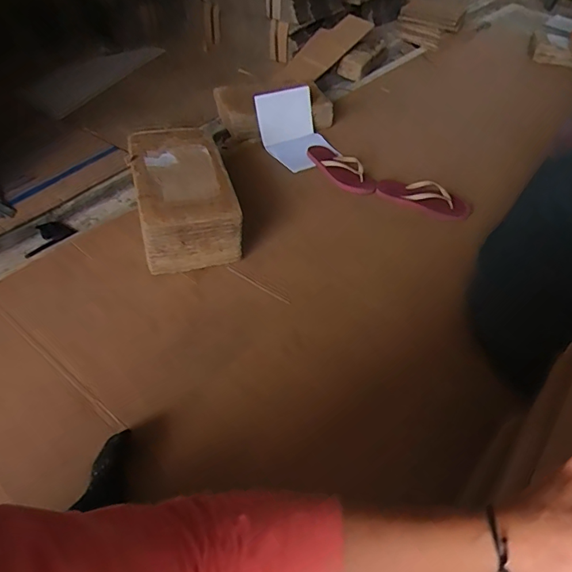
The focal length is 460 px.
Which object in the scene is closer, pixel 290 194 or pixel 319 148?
pixel 290 194

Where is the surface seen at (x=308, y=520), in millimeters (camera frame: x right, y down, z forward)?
(15, 154, 299)

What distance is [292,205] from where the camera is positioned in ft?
4.105

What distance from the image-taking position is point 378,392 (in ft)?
3.018

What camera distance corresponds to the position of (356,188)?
1327 millimetres

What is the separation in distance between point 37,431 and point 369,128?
1365 mm

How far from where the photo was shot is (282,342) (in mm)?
949

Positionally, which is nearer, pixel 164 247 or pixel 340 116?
pixel 164 247

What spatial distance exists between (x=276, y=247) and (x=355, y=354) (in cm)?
34.0

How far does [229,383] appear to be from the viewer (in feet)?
2.792

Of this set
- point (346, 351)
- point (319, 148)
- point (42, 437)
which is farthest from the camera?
point (319, 148)

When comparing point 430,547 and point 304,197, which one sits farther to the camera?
point 304,197

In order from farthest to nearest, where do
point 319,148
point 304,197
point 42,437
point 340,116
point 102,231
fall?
point 340,116 → point 319,148 → point 304,197 → point 102,231 → point 42,437

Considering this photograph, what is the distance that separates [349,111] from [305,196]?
0.546 m

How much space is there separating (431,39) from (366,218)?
4.657ft

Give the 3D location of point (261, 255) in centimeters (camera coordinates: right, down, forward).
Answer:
(-5.9, -7.3, 110.9)

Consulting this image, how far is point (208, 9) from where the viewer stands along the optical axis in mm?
1994

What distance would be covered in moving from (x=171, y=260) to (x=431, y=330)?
1.914ft

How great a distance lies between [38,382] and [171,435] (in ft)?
0.838

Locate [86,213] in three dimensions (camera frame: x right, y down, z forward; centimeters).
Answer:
(-51.0, -18.5, 116.6)

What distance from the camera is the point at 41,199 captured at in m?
1.083

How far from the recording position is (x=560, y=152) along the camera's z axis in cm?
82.4

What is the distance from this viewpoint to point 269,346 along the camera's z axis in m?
0.936
